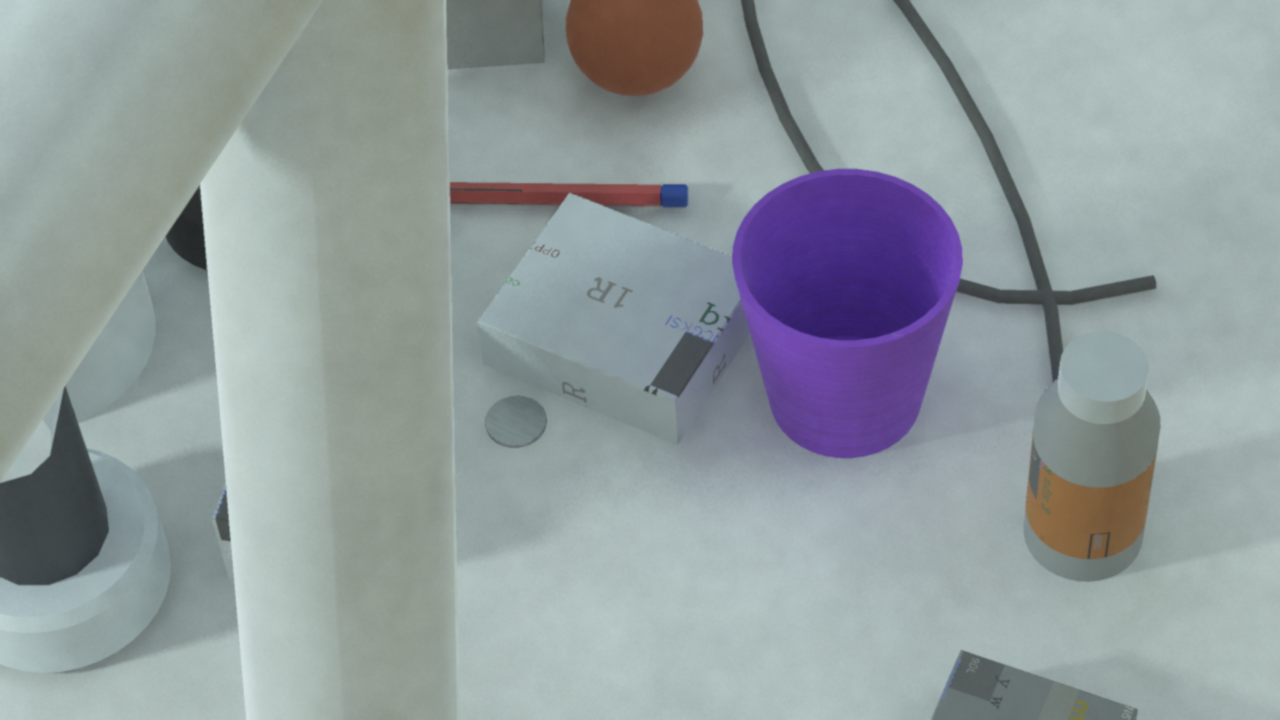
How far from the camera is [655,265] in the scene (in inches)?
44.78

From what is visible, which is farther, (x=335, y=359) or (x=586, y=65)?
(x=586, y=65)

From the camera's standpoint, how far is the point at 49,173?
623 millimetres

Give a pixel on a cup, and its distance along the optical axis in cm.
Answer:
(846, 287), 112.5 cm

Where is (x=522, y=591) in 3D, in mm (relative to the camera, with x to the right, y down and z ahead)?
(-43, 85, 1084)

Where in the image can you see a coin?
(516, 421)

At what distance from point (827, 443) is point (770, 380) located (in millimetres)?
35

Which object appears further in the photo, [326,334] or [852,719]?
[852,719]

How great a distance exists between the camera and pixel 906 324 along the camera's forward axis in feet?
3.68

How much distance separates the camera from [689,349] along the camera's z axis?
1.11 m

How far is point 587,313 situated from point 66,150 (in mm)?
512

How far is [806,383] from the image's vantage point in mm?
1068

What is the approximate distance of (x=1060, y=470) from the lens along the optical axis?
40.45 inches

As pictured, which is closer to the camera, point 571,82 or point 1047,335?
point 1047,335

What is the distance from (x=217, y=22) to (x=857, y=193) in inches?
19.30

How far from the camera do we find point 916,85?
122.5 cm

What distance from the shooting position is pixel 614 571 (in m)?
1.09

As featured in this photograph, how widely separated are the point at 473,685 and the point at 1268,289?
349 millimetres

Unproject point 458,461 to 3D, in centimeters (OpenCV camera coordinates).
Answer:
(-6.9, 3.8, 112.1)
